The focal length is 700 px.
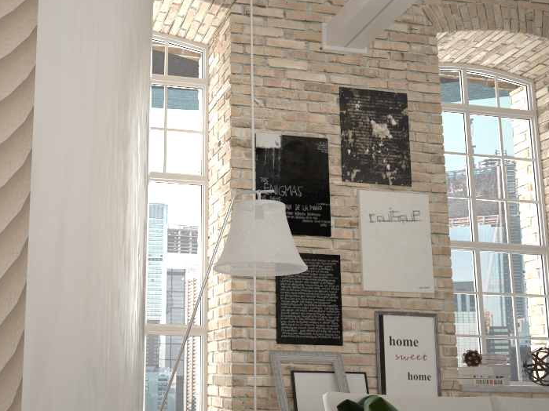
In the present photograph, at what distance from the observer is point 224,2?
5633 millimetres

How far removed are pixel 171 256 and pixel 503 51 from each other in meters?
3.59

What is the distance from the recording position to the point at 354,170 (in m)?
5.67

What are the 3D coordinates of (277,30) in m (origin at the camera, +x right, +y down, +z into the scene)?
(0.01, -1.39, 5.74)

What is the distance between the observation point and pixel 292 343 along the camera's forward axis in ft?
16.9

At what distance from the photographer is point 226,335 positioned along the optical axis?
5.13m

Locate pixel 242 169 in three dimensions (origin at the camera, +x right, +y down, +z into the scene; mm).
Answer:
(-247, -276, 5366)

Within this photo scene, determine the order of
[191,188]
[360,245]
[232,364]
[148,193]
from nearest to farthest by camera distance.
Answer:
[148,193] < [232,364] < [360,245] < [191,188]

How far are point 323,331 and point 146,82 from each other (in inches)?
203

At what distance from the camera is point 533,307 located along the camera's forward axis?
22.3 ft

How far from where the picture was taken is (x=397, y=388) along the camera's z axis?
5.37m

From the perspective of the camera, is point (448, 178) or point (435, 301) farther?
point (448, 178)

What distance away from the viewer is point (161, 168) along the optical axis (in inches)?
231

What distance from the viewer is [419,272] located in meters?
5.64

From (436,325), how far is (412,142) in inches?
57.8

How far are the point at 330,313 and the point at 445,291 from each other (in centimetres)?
99

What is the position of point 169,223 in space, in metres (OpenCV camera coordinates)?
(-0.87, 0.15, 5.77)

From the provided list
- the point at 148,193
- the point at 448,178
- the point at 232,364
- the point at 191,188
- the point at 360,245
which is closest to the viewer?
the point at 148,193

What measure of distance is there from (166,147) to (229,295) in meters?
1.51

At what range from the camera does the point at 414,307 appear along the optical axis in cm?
559

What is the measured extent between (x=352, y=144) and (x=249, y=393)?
2.10 m

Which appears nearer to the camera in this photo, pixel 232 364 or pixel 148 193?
pixel 148 193
